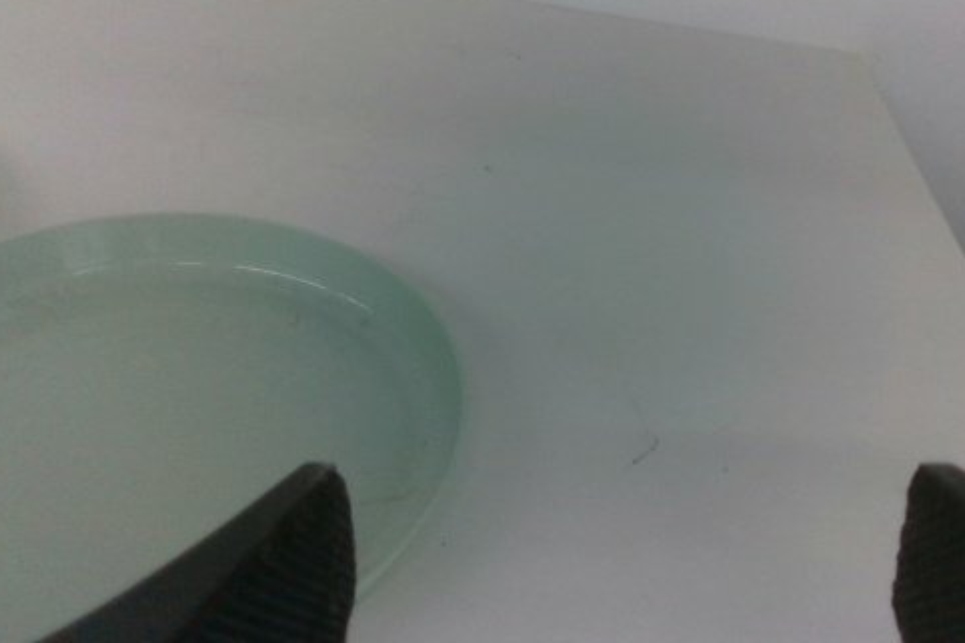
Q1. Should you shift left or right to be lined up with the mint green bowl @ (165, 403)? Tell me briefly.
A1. Confirmed: left.

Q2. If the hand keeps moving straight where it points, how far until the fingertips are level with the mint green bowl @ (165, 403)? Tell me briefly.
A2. 0.154 meters forward.

